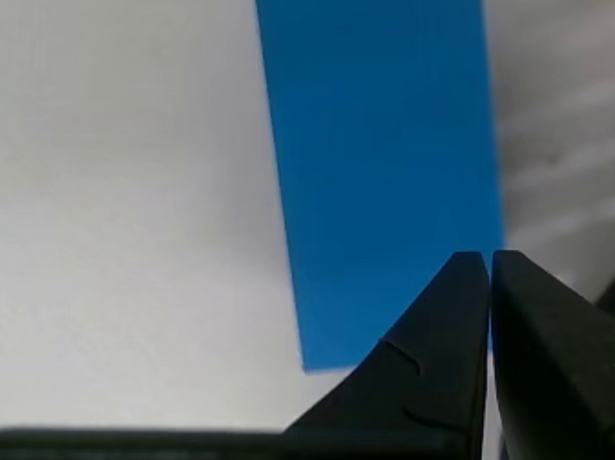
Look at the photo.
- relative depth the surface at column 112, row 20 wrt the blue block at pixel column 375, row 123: 0.039 meters
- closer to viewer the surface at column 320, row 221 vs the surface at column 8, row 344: the surface at column 320, row 221
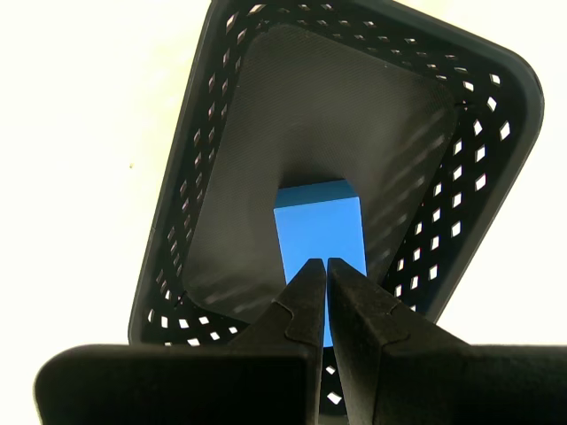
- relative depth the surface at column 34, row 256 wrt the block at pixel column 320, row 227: 0.052 meters
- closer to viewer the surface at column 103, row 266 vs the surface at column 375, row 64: the surface at column 375, row 64
